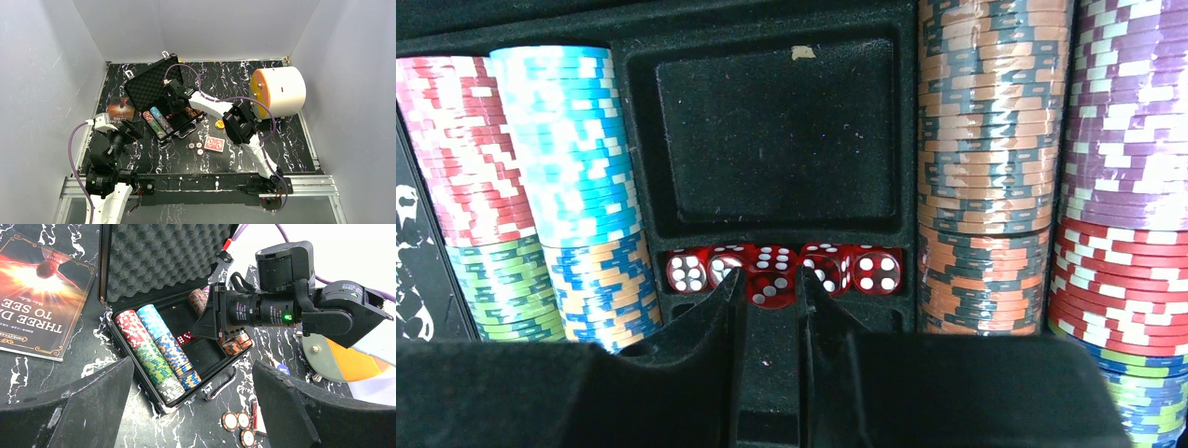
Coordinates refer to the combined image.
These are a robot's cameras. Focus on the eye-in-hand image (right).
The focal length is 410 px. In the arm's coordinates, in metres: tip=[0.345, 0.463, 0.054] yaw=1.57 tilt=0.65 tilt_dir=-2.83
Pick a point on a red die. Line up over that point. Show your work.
Red die: pixel (772, 291)
Spot straight below the gripper: (771, 275)
Offset right in the picture ≈ 0.000 m
Offset up in the picture ≈ -0.007 m
Picture right, in the arm's axes = (cos(yaw), sin(yaw)) = (cos(1.57), sin(1.57)) = (0.001, 1.000)
Picture up, in the arm's axes = (-sin(yaw), cos(yaw)) = (-1.000, 0.001)
Move = offset right × picture right + offset up × picture up = 0.000 × (0.001, 1.000) + (-0.007) × (-1.000, 0.001) = (0.007, 0.000) m
New position = tip + move = (0.345, 0.463) + (0.007, 0.000) = (0.352, 0.463) m
Distance to move = √(0.007² + 0.000²) = 0.007 m
Lined up already (within 0.02 m)? 0.007 < 0.02, so yes
